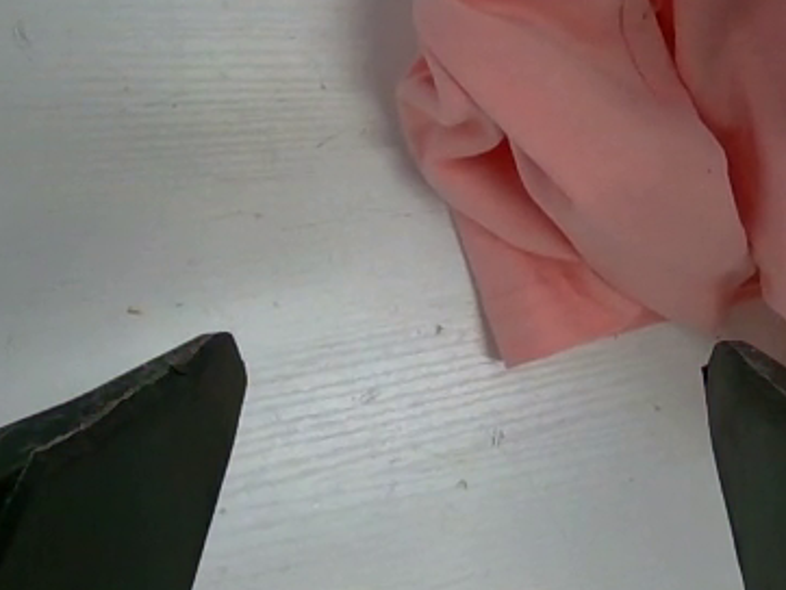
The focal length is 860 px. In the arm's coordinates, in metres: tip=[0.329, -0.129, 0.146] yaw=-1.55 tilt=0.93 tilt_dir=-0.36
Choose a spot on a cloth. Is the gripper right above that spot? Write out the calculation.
Cloth: at (635, 155)
Spot straight below the gripper: (304, 300)
Error right in the image ≈ 0.079 m
Error up in the image ≈ 0.042 m
Image right, in the arm's axes = (cos(yaw), sin(yaw)) = (cos(-1.55), sin(-1.55)) = (0.021, -1.000)
Image up, in the arm's axes = (-sin(yaw), cos(yaw)) = (1.000, 0.021)
Move = error right · image right + error up · image up = 0.079 · (0.021, -1.000) + 0.042 · (1.000, 0.021) = (0.044, -0.078) m
Goal = tip + move = (0.329, -0.129) + (0.044, -0.078) = (0.373, -0.207) m
Length of the move = √(0.044² + (-0.078)²) = 0.090 m
Lined up (within 0.02 m)? 0.090 ≥ 0.02, so no
